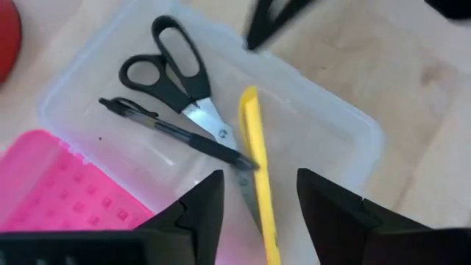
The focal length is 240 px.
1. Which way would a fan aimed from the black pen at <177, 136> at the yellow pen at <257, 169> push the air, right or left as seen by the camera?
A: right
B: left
A
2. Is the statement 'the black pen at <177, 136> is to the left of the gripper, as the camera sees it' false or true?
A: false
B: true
B
